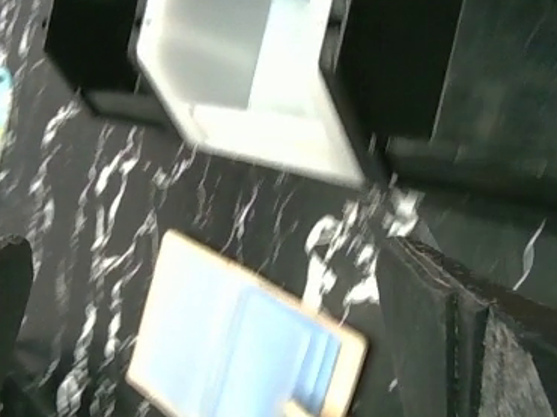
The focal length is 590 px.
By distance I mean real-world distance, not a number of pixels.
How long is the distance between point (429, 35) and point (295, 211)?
0.117 m

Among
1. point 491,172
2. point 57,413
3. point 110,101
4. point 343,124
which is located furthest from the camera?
point 57,413

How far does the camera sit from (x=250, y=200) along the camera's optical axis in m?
0.344

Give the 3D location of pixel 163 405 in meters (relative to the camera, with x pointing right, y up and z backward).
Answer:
(-0.073, -0.124, -0.374)

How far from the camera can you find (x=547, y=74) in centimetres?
24.0

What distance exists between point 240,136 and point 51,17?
16.8cm

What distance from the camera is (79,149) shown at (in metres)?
0.481

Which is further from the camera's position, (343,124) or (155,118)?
(155,118)

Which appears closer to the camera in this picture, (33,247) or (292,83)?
(292,83)

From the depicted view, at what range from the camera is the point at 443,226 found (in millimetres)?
265

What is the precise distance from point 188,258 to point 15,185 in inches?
10.93

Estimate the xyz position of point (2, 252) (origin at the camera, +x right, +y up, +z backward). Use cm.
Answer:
(-6.0, -1.0, -12.5)

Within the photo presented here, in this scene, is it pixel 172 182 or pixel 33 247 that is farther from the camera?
pixel 33 247

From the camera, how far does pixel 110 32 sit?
15.76 inches

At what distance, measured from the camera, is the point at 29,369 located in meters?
0.505

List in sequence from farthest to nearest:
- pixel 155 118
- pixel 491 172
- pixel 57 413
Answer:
1. pixel 57 413
2. pixel 155 118
3. pixel 491 172

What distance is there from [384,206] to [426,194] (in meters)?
0.022

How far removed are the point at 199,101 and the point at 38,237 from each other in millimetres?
275

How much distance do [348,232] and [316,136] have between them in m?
0.060

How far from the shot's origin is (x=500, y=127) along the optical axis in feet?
0.818

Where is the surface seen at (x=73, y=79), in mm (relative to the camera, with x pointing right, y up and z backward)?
(-138, 87, -385)

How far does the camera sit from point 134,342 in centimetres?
40.7

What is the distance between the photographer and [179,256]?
14.71 inches
